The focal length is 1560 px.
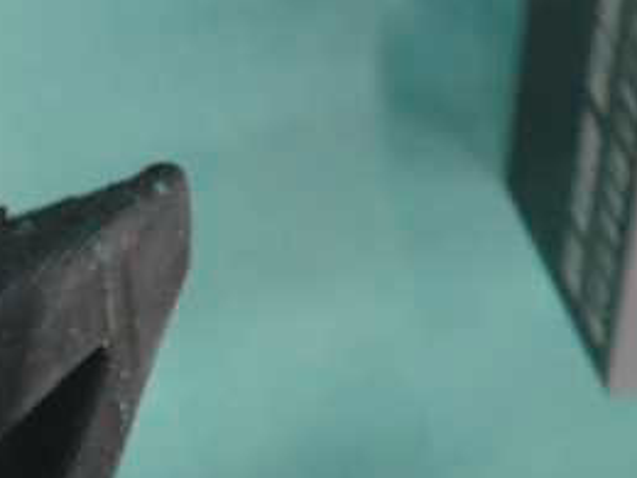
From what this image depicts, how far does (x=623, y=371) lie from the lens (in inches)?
14.14

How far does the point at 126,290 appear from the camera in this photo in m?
0.150

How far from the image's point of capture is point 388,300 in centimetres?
44.6

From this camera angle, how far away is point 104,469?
0.148m

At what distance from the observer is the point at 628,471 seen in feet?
1.645

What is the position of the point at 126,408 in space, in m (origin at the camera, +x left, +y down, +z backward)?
(0.018, 0.016, -0.153)

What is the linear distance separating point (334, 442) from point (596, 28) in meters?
0.172

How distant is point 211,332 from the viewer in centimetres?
44.0

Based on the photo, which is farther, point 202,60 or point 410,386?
point 410,386

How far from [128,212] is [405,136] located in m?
0.273

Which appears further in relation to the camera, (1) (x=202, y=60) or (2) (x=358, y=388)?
(2) (x=358, y=388)

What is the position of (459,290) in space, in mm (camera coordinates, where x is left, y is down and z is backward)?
(-40, 15, -450)

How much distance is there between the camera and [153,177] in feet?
0.516

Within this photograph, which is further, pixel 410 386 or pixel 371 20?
pixel 410 386

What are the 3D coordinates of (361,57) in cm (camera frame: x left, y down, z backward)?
(-1.1, -4.7, -40.1)

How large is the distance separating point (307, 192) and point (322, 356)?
0.185ft

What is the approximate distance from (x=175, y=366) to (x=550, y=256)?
0.113m

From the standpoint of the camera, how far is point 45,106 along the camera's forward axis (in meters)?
0.391

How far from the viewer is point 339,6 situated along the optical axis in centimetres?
39.2

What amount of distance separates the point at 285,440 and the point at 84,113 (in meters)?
0.125

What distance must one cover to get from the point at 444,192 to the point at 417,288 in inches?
1.26
